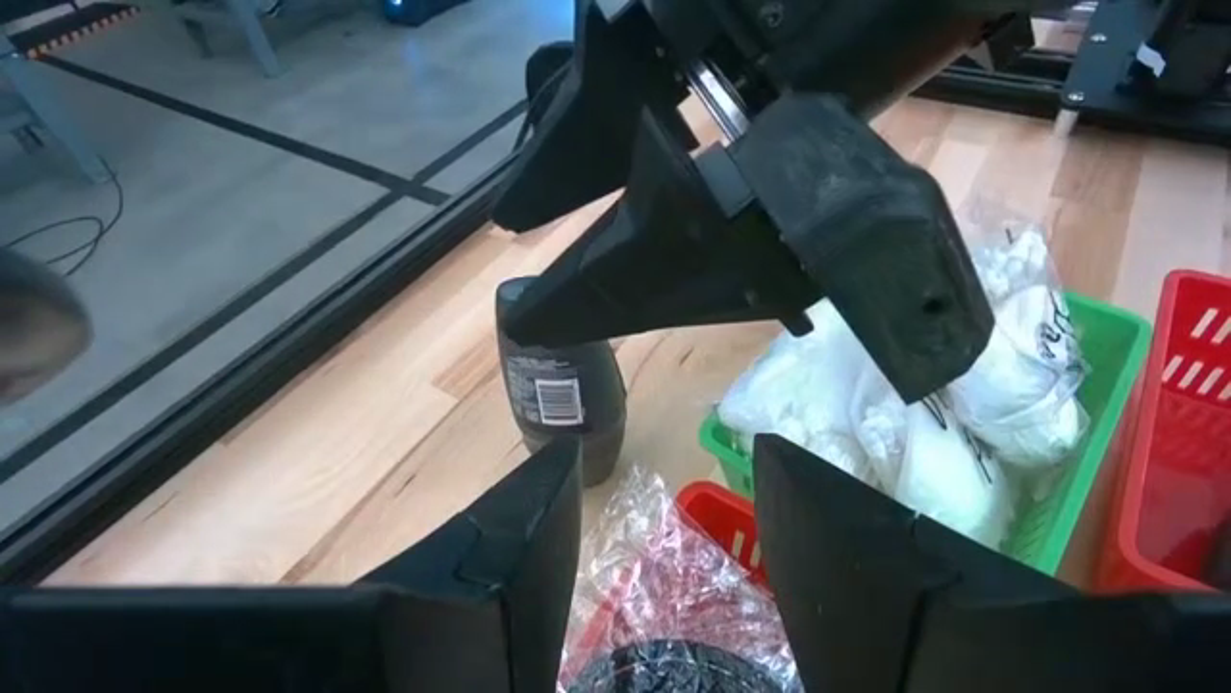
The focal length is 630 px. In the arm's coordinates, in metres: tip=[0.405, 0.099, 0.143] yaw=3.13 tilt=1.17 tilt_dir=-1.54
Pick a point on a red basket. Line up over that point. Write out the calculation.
Red basket: pixel (1174, 489)
Spot straight below the gripper: (688, 629)
Gap right in the image ~ 0.201 m
Gap up in the image ~ 0.078 m
Image right, in the arm's axes = (cos(yaw), sin(yaw)) = (cos(3.13), sin(3.13)) = (-1.000, 0.012)
Image up, in the arm's axes = (-sin(yaw), cos(yaw)) = (-0.012, -1.000)
Move = gap right * image right + gap up * image up = 0.201 * (-1.000, 0.012) + 0.078 * (-0.012, -1.000) = (-0.202, -0.076) m
New position = tip + move = (0.405, 0.099) + (-0.202, -0.076) = (0.203, 0.023) m
Distance to move = sqrt((-0.202)**2 + (-0.076)**2) = 0.216 m
Lined up before moving (within 0.02 m)? 0.216 >= 0.02, so no
